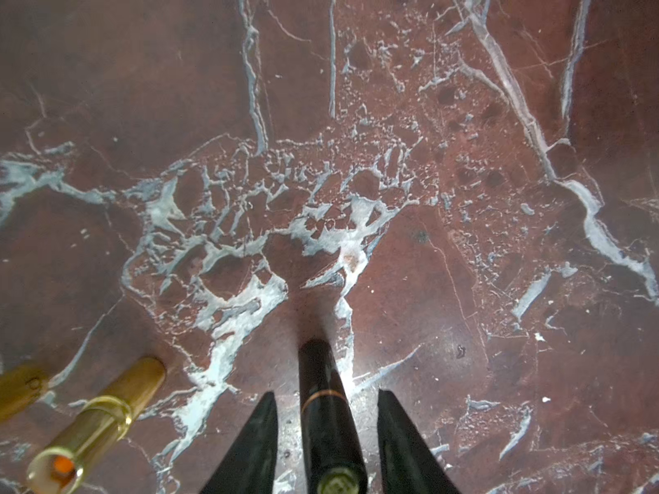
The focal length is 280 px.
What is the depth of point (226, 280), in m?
0.149
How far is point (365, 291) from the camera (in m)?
0.159
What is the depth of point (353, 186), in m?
0.153
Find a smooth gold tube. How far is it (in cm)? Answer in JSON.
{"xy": [62, 464], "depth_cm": 9.4}
